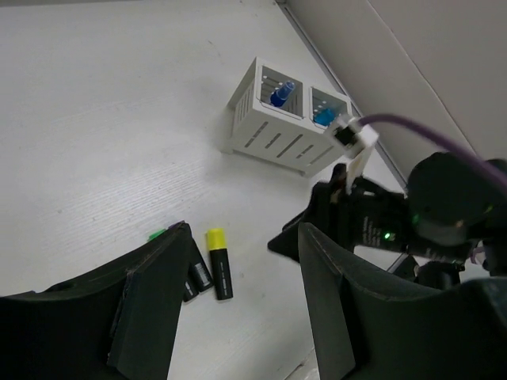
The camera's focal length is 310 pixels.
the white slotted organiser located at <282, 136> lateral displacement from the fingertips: Right by 49 millimeters.
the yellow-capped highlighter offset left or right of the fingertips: Left by 50 millimeters.
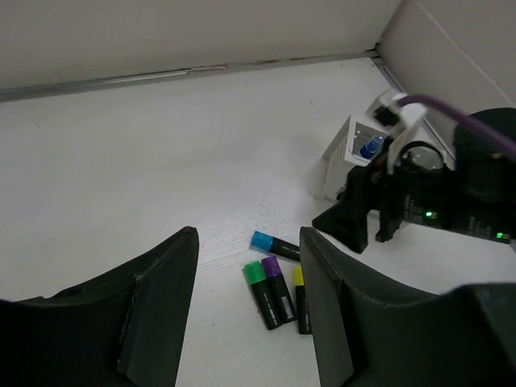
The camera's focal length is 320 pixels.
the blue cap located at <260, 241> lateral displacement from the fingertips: Right by 7 millimeters.
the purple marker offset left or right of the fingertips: Right by 41 millimeters.
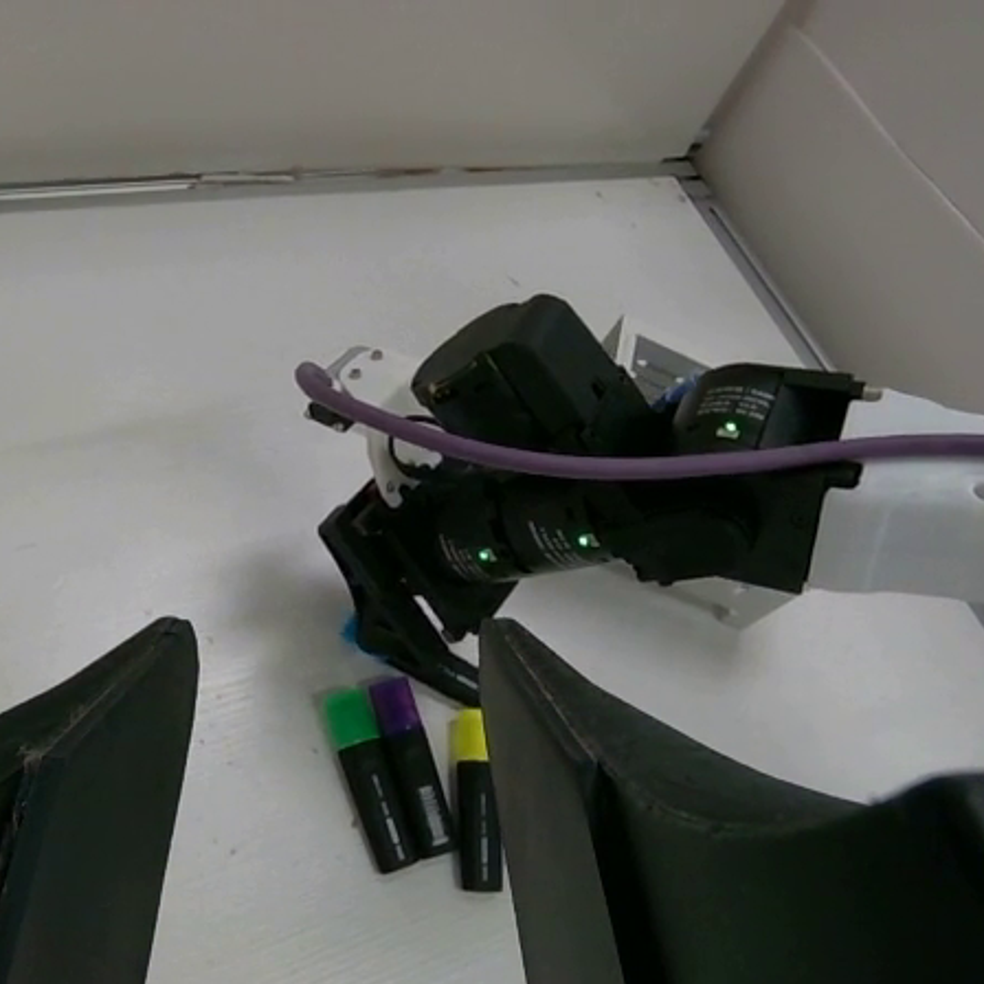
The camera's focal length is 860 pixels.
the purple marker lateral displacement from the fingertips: Right by 22 millimeters.
